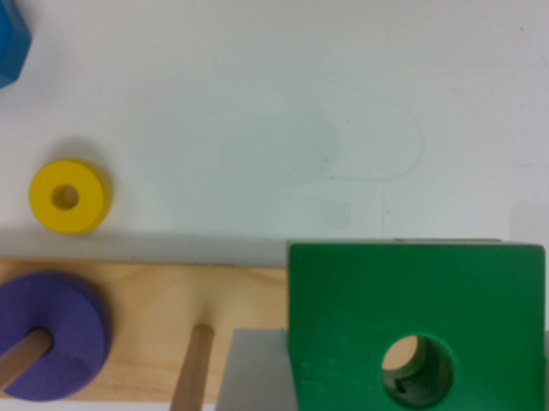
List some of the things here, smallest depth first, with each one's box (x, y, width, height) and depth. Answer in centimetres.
- purple disc: [0, 271, 112, 130], 30.5 cm
- blue block: [0, 0, 31, 87], 31.2 cm
- yellow ring: [29, 159, 83, 76], 32.3 cm
- wooden peg board: [0, 260, 287, 142], 32.6 cm

